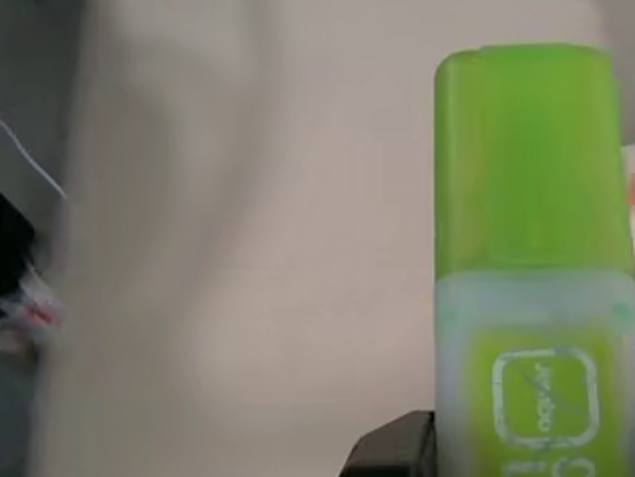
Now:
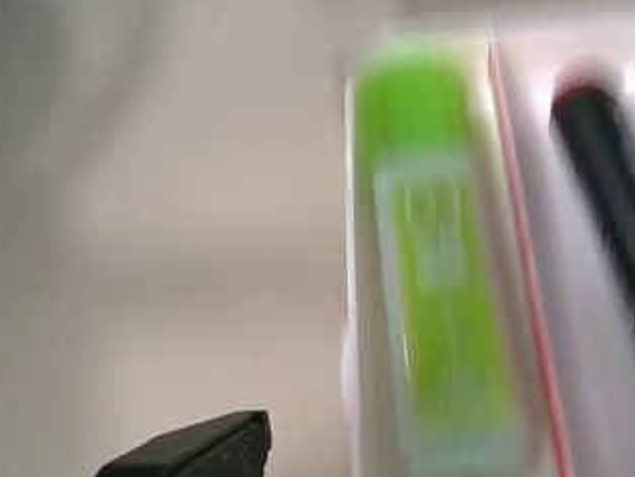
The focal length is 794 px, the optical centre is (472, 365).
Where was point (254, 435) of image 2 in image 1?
on the gripper
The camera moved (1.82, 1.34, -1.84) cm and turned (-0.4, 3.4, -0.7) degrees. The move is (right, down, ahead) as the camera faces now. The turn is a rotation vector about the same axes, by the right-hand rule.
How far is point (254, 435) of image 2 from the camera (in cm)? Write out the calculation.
In image 1: it moves with the camera, so can't triangulate
Depth by eye ≈ 9.8 cm
